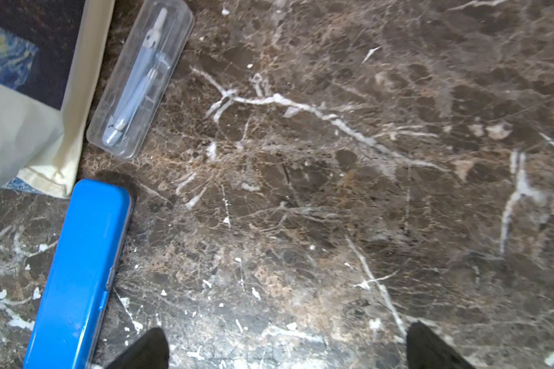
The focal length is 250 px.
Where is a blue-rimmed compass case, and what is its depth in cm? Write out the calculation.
Position in the image: (80, 277)
Opposite edges: (47, 277), (108, 294)
Size in pixels = sqrt((108 - 47)**2 + (294 - 277)**2) = 63 px
Physical size ~ 5.3 cm
Depth = focal length * physical size / size in pixels = 250 * 5.3 / 63 = 21.0 cm
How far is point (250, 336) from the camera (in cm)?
19.2
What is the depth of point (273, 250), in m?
0.20
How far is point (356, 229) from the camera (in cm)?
18.8
